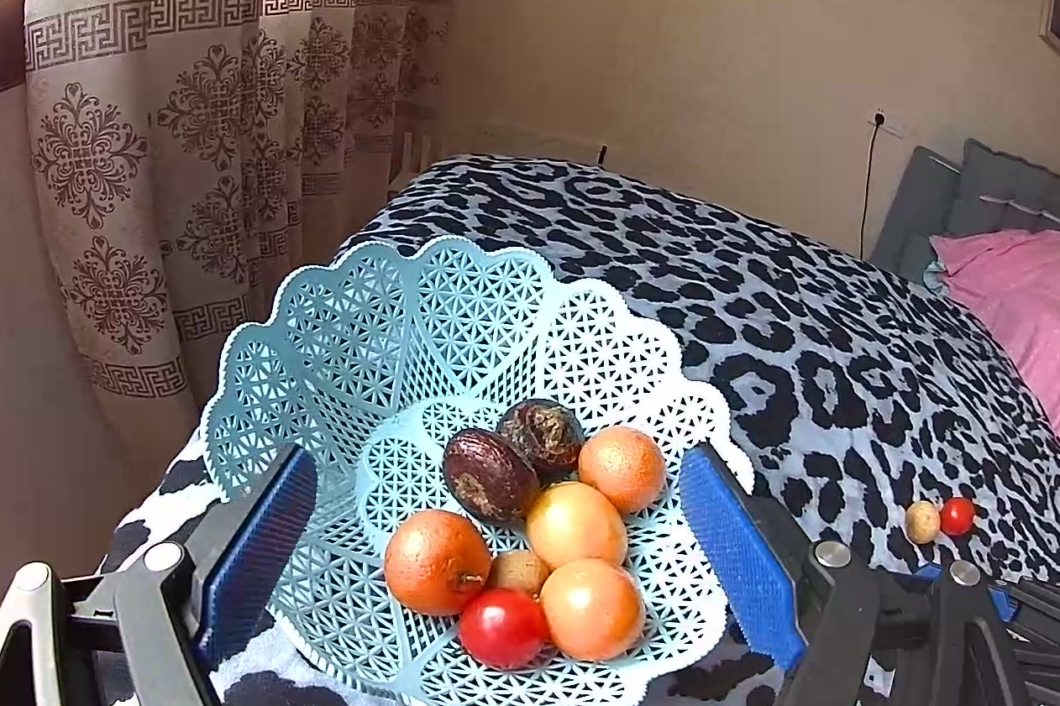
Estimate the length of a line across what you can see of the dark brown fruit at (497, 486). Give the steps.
Real size ~ 4.0 cm
Edges: (449, 440), (524, 511)
Apparent size = sqrt((524 - 449)**2 + (511 - 440)**2) = 103 px
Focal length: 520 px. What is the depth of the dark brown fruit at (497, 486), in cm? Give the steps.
Distance from the camera = focal length * real size / apparent size = 520 * 4.0 / 103 = 20.2 cm
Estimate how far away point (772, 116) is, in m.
1.447
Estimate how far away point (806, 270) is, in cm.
47.0
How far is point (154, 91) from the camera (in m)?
0.434
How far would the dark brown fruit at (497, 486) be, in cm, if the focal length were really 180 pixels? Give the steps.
Distance from the camera = focal length * real size / apparent size = 180 * 4.0 / 103 = 7.0 cm
